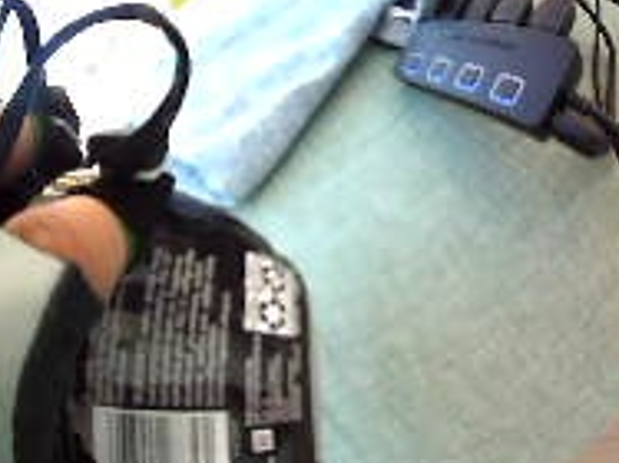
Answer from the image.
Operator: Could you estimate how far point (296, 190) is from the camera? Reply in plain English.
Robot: Looking through the camera, point (296, 190) is about 16.3 centimetres away.
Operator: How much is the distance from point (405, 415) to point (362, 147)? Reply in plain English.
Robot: Point (405, 415) and point (362, 147) sit about 14.8 centimetres from each other.
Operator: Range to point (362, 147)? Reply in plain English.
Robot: Point (362, 147) lies at roughly 14.7 centimetres from the camera.
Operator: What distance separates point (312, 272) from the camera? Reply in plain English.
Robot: Seen from the camera, point (312, 272) lies at a depth of 14.9 centimetres.
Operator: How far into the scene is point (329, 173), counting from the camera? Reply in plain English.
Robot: The depth of point (329, 173) is 15.5 centimetres.
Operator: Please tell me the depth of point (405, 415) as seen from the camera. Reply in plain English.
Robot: The estimated depth of point (405, 415) from the camera is 11.3 centimetres.
